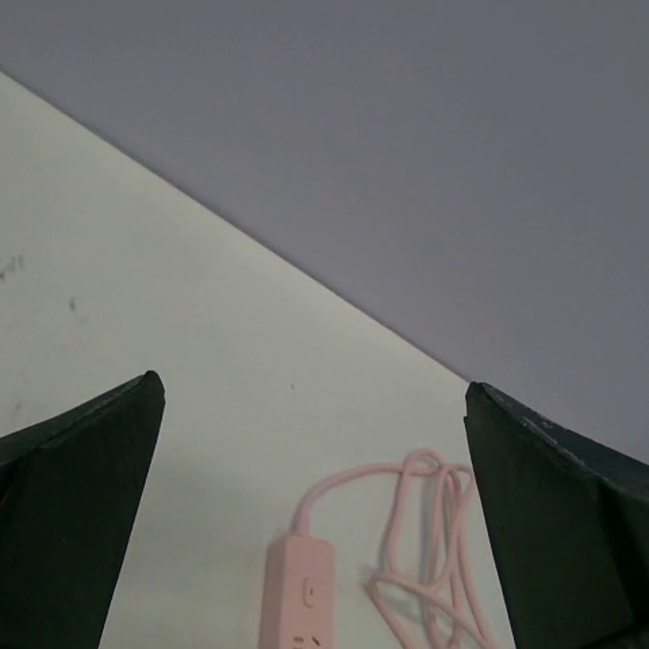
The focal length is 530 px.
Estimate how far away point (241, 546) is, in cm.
37.9
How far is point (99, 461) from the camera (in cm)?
11.1
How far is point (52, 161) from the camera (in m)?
0.430
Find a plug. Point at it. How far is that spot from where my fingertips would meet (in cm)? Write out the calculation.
Where the fingertips would meet: pixel (312, 390), depth: about 14.9 cm
Plug: pixel (300, 561), depth: about 37.4 cm
Forward = object depth - fingertip depth = 37.4 - 14.9 = 22.5 cm
Right of the fingertips: about -1.7 cm
Down from the fingertips: about 14.8 cm
Distance = sqrt(forward^2 + right^2 + down^2) = sqrt(22.5^2 + (-1.7)^2 + 14.8^2) = 27.0 cm
